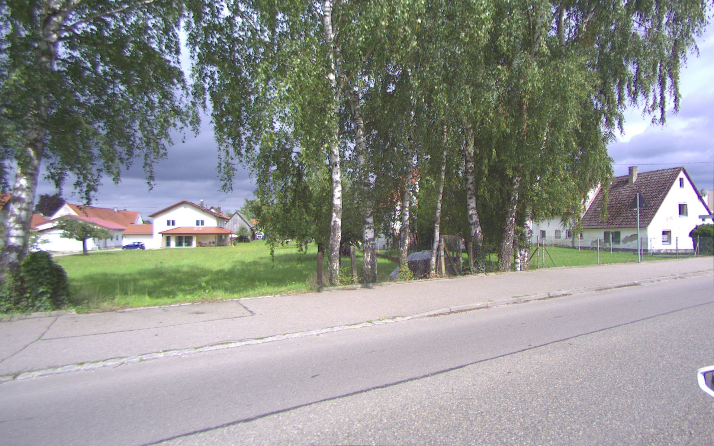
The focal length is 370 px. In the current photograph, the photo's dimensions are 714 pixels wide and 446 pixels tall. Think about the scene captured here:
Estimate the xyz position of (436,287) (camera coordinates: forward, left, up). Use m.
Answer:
(8.57, -1.80, -1.38)

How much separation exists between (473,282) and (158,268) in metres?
20.0

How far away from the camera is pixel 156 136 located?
7.33m

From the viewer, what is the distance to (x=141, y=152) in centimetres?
918

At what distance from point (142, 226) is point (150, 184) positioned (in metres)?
78.8

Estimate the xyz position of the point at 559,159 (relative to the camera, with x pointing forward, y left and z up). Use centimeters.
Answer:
(1118, -611, 195)

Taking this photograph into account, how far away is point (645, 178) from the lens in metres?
35.0

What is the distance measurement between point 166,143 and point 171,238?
68.8m

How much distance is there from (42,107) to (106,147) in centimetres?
107

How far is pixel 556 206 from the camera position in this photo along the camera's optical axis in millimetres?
12878

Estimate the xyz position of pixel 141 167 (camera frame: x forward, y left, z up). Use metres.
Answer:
(9.07, 5.42, 1.39)

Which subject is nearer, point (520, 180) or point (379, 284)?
point (379, 284)

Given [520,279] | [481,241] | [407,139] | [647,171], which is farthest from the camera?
[647,171]

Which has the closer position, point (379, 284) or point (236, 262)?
point (379, 284)

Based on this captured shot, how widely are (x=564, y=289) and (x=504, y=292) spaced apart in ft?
5.89

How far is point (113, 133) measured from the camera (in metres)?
7.62

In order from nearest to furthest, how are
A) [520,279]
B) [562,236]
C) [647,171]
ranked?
[520,279] < [647,171] < [562,236]

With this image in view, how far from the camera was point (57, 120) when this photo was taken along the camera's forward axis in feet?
22.4

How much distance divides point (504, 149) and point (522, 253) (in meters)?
4.72

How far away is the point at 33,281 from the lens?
5916 millimetres

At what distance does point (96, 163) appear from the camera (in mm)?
7641

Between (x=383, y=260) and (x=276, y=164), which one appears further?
(x=383, y=260)

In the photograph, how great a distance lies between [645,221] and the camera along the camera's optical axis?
105ft
